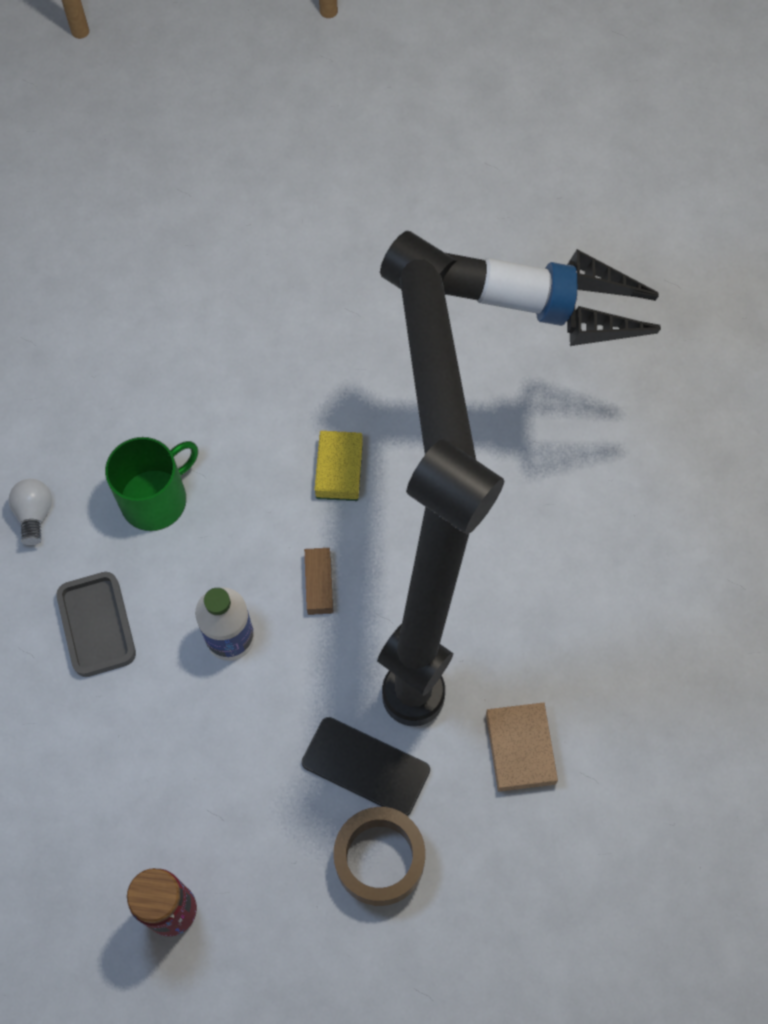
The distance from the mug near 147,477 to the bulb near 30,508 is 0.16 metres.
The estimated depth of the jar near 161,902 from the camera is 1.43 metres.
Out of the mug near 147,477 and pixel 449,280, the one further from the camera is the mug near 147,477.
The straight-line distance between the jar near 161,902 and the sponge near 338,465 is 0.59 metres.
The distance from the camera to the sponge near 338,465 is 1.74 metres.
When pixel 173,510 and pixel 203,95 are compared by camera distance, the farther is pixel 203,95.
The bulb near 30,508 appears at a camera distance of 1.71 metres.
